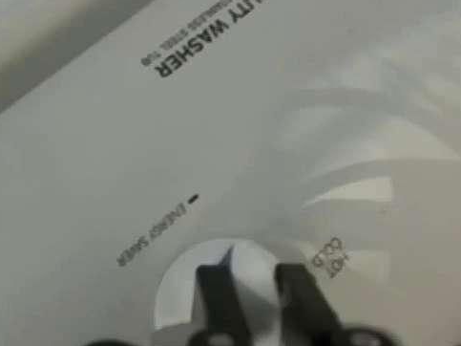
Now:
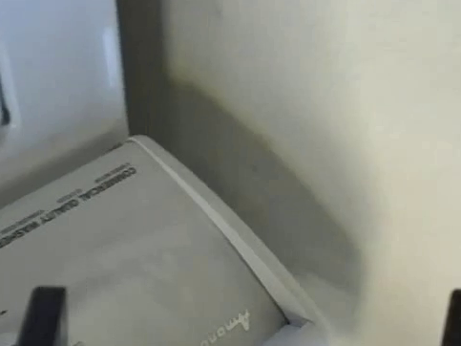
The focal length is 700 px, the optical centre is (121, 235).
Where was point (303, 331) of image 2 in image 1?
out of view
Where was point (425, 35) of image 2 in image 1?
out of view
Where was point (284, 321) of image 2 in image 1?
out of view
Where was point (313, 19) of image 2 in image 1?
out of view
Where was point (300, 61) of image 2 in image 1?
out of view
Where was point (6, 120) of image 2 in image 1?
out of view
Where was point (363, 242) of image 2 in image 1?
out of view
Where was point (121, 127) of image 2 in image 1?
out of view
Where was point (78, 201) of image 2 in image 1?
out of view
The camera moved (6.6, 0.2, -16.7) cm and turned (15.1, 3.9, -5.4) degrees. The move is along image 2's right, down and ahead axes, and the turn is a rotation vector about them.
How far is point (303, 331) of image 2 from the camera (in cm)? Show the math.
Match in image 1: out of view, so can't triangulate
Estimated depth ≈ 39.0 cm
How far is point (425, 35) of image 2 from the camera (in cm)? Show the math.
Match in image 1: out of view, so can't triangulate
Estimated depth ≈ 34.8 cm
